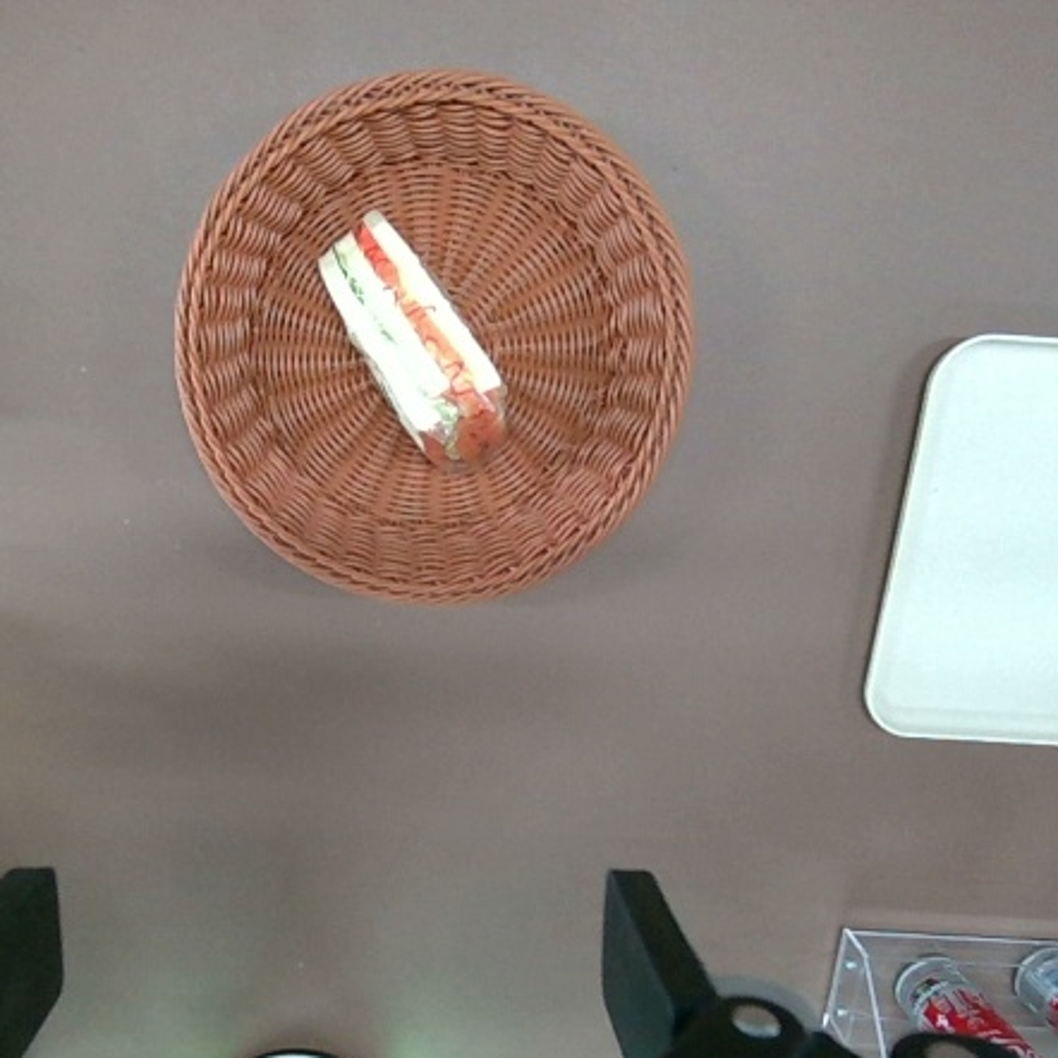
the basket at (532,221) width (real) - 29.1 cm
